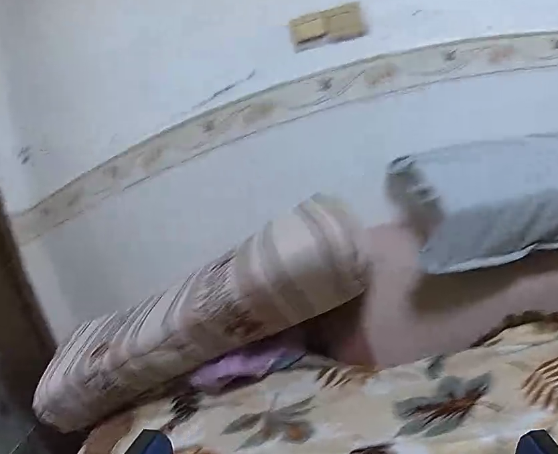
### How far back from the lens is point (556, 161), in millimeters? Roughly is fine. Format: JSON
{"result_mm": 639}

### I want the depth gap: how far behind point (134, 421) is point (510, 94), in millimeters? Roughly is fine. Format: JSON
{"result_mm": 148}

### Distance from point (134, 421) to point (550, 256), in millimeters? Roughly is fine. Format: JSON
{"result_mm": 840}

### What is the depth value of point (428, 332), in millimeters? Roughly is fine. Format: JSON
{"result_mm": 657}

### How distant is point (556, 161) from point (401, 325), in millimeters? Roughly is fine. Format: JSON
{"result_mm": 434}

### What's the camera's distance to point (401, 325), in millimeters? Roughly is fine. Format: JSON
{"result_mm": 676}

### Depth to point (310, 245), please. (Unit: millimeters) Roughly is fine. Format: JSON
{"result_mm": 597}

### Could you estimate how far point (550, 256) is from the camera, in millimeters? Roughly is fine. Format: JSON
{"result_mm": 604}

